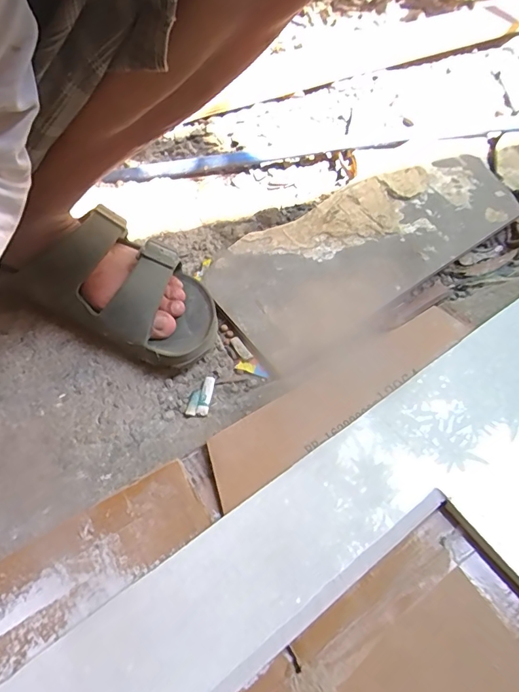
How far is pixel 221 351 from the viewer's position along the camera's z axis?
1.523 ft

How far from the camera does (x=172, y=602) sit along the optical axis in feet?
1.024

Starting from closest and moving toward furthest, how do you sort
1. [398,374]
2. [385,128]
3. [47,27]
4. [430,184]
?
[47,27]
[398,374]
[430,184]
[385,128]

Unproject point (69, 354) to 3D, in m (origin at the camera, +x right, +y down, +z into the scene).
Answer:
(-0.193, 0.009, 0.447)

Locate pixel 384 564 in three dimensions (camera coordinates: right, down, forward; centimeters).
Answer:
(9.2, 16.0, 33.8)

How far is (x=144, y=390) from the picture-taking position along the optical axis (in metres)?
0.430

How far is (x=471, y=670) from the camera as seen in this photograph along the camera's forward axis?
30.9 centimetres

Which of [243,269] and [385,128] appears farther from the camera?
[385,128]

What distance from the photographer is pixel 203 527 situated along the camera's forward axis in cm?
34.7

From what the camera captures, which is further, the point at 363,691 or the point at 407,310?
the point at 407,310

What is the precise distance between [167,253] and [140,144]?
0.120 metres

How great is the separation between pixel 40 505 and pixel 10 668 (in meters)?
0.107

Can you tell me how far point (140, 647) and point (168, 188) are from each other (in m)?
0.524

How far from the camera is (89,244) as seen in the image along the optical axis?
16.86 inches

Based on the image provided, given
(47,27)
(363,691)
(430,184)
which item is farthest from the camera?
(430,184)

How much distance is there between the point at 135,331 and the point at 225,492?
6.73 inches

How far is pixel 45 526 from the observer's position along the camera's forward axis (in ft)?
1.177

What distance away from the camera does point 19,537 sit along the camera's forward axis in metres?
0.354

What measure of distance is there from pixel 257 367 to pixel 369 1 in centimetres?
105.9

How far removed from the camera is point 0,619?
310mm

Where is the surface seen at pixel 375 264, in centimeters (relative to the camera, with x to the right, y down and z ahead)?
(14.0, -9.9, 53.6)

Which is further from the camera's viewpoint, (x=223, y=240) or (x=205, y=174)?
(x=205, y=174)

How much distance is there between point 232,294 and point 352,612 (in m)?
0.318
